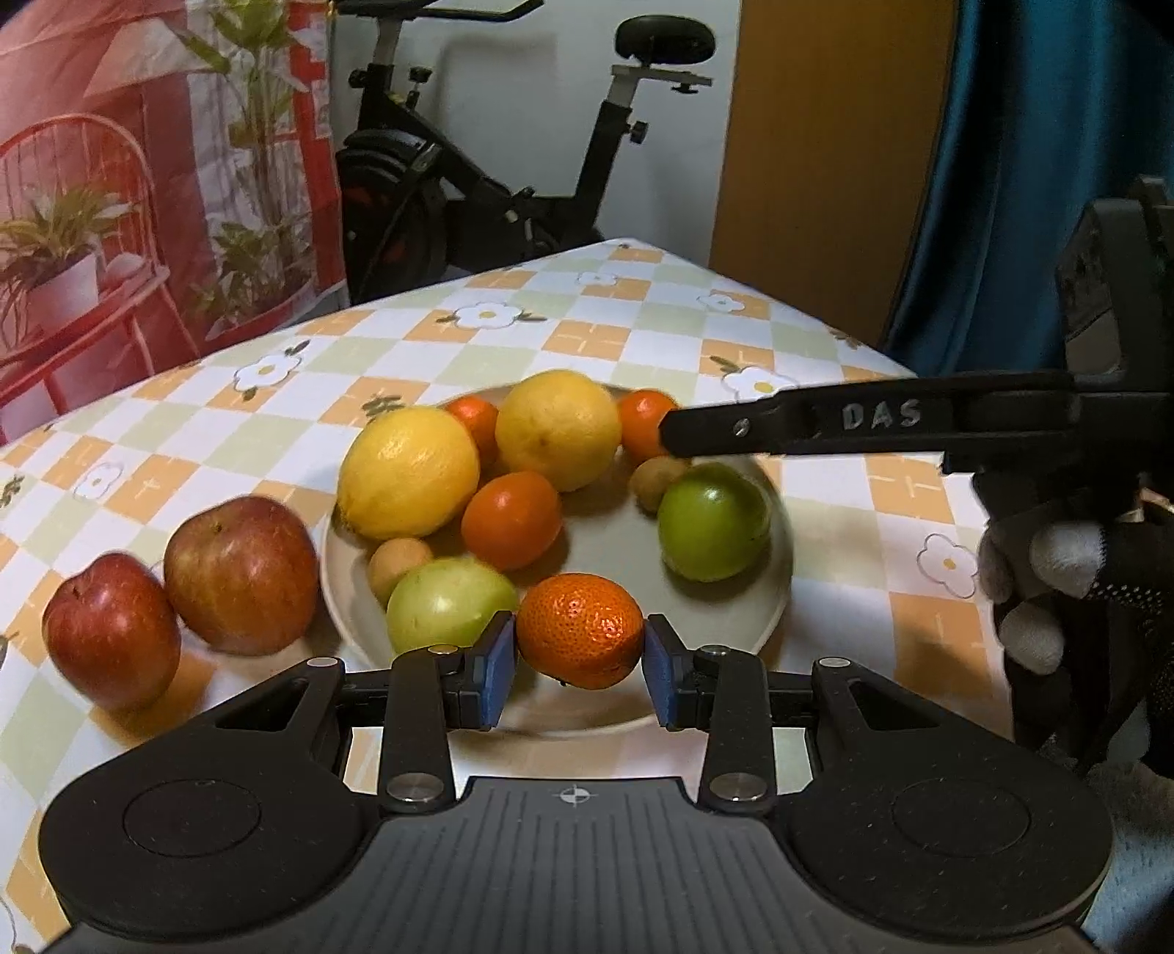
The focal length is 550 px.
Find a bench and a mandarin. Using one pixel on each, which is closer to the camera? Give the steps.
Bench: pixel (844, 514), depth ≈ 26.7 cm
Mandarin: pixel (580, 632), depth ≈ 14.2 cm
Comparison: 14.2 < 26.7
Closer to the camera: mandarin
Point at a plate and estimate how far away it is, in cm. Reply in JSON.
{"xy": [764, 616], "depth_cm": 20.3}
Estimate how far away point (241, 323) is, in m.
0.93
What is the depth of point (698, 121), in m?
1.09
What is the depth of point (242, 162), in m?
0.78
